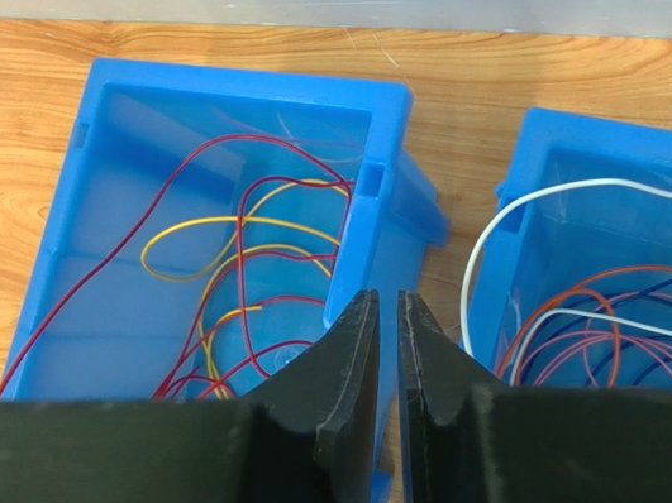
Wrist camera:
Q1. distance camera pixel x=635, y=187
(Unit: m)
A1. 0.173 m

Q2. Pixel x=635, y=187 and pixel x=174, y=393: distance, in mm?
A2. 271 mm

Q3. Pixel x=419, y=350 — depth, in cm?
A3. 9.7 cm

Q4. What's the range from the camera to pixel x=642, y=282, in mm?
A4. 243 mm

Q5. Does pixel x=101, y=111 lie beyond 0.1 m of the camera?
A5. Yes

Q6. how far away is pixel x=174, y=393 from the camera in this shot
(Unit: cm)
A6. 33.0 cm

